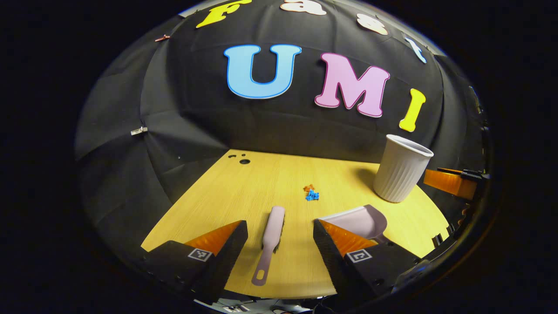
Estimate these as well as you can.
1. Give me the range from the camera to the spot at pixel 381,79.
Estimated at 0.409m.
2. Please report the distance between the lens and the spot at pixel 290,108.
Maybe 0.579m.
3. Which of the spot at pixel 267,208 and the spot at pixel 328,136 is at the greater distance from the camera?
Probably the spot at pixel 328,136.
